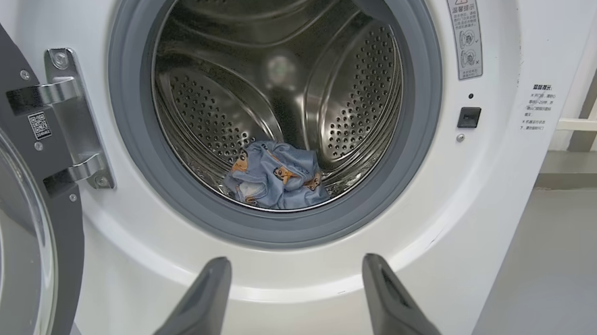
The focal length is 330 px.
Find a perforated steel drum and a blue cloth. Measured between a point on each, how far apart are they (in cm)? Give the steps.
Perforated steel drum: at (277, 71), depth ≈ 65.0 cm
Blue cloth: at (271, 180), depth ≈ 49.5 cm
Gap across the image ≈ 22.9 cm
Depth gap = 65.0 - 49.5 = 15.5 cm
Distance = sqrt(gap across the image^2 + depth gap^2) = sqrt(22.9^2 + 15.5^2) = 27.7 cm
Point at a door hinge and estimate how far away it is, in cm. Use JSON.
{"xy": [61, 96], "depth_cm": 28.6}
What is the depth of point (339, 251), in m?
0.435
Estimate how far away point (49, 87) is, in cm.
27.5
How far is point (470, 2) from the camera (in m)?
0.296
